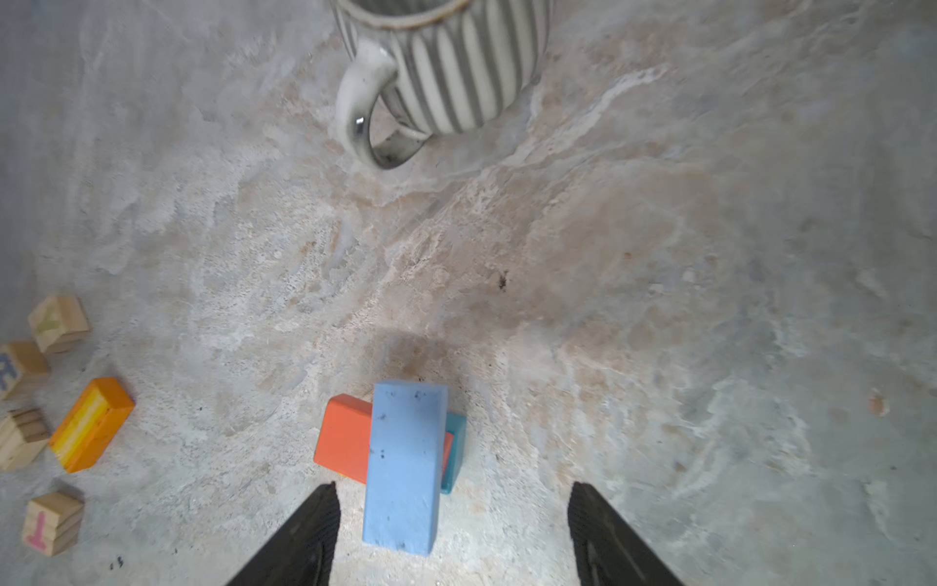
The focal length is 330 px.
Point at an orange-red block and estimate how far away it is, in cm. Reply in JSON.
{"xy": [342, 438], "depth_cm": 15.2}
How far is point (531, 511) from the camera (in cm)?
17.8
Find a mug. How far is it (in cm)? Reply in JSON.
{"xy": [445, 61], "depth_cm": 13.1}
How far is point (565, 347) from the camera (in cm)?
17.8
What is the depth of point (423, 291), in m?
0.196
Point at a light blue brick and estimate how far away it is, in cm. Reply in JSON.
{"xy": [405, 467], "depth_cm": 13.0}
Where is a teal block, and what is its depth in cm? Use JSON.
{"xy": [457, 446], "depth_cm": 16.8}
